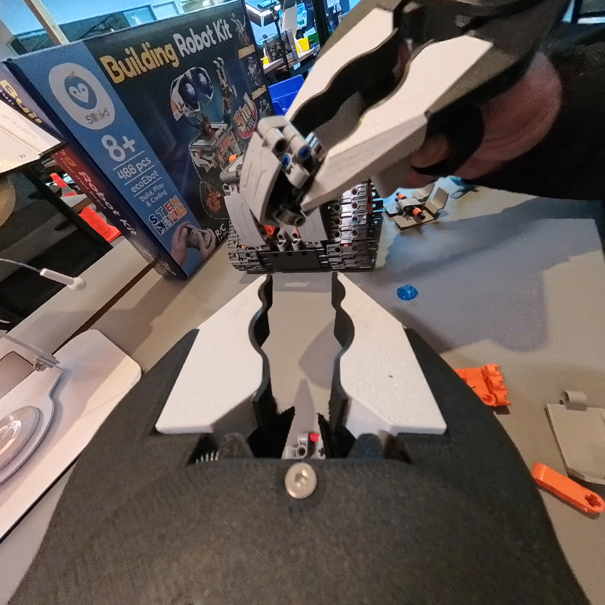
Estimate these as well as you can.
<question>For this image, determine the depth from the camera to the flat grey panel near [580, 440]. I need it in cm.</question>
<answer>About 13.0 cm</answer>
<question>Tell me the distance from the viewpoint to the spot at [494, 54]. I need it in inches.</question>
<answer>About 4.2 in</answer>
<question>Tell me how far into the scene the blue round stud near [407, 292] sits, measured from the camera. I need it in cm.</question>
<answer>About 21.6 cm</answer>
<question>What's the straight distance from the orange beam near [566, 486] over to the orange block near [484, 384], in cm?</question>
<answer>About 5.4 cm</answer>
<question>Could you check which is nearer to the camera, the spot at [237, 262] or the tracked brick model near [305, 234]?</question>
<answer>The tracked brick model near [305, 234]</answer>
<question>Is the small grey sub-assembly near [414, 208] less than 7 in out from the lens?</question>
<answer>No</answer>
